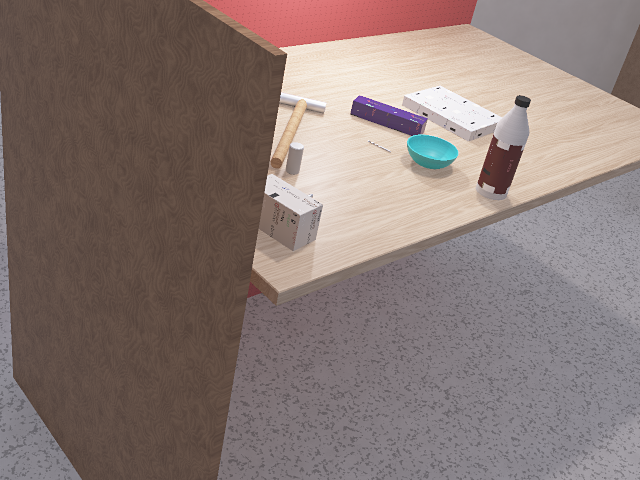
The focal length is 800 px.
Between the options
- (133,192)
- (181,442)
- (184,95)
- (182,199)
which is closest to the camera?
(184,95)

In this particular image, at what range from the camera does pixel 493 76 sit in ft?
7.562

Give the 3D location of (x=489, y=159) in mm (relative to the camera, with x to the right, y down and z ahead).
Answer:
(352, -167, 1652)

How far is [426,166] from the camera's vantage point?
1.725 metres

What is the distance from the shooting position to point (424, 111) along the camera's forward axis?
77.41 inches

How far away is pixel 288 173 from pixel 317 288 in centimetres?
34.5

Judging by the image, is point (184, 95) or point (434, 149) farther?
point (434, 149)

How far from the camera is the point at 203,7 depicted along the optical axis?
109.2 cm

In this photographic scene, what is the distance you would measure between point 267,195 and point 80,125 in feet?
1.276

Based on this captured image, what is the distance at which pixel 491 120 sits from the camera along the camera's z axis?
1.963 m

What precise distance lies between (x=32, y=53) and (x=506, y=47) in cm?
154.3

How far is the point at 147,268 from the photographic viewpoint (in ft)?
4.641

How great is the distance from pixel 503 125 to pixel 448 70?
71.7 centimetres

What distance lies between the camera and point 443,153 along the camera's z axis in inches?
70.35

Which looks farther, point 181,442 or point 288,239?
point 181,442

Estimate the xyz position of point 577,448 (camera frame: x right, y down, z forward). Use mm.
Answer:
(773, 626, 2392)

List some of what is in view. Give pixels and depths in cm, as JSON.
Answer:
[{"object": "box", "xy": [452, 112], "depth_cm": 196.0}]

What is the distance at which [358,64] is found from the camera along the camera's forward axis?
219.0cm
